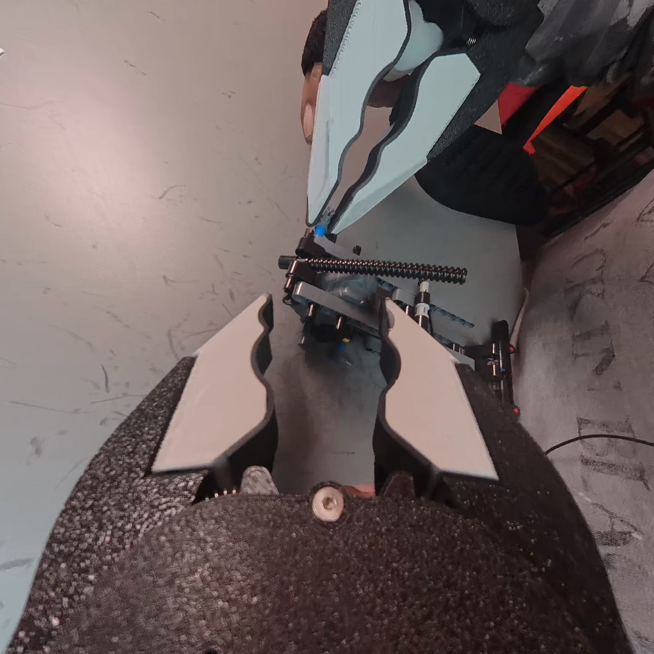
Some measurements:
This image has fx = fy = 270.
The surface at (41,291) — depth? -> 6 inches
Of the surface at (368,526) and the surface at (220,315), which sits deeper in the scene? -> the surface at (220,315)
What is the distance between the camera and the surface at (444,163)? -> 11 inches
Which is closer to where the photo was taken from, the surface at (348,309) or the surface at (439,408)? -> the surface at (439,408)
